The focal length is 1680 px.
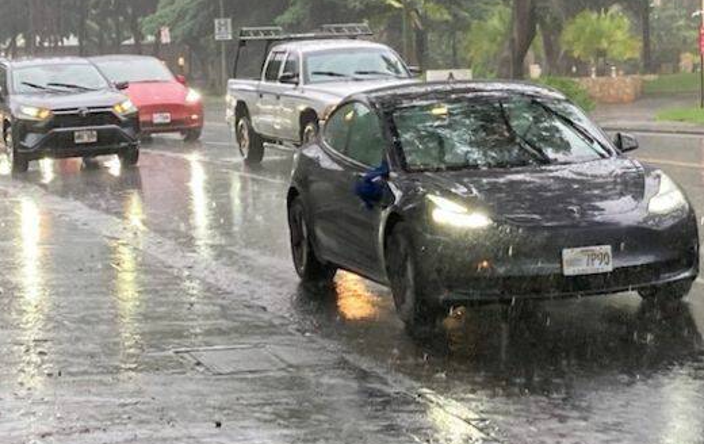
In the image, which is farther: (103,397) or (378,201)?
(378,201)

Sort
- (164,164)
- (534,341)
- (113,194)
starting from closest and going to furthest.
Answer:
(534,341), (113,194), (164,164)

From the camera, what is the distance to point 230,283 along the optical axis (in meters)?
12.6

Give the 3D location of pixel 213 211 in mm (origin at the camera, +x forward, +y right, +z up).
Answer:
(17984, -1483, 109)

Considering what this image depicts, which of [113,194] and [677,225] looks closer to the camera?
[677,225]

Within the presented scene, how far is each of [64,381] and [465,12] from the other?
165 ft

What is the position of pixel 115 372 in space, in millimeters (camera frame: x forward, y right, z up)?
(9011, -1260, -805)

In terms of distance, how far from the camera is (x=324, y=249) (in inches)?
469

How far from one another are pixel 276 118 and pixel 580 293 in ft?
50.9

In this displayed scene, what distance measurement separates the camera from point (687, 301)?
11.0 metres

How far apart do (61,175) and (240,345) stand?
1466 centimetres

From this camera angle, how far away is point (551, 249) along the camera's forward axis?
968cm

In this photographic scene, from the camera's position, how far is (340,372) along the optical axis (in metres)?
8.92

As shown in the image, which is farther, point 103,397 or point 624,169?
point 624,169

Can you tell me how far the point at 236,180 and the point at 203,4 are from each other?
132ft

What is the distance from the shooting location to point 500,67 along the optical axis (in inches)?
1868

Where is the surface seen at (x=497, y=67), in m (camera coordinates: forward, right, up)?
(49.50, 4.31, 4.59)

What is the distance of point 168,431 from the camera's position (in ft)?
24.7

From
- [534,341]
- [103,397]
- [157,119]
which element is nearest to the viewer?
[103,397]

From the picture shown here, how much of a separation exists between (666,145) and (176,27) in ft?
124

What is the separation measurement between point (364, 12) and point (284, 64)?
1354 inches

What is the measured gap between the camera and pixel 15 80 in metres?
25.8

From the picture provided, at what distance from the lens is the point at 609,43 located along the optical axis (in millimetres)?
48990
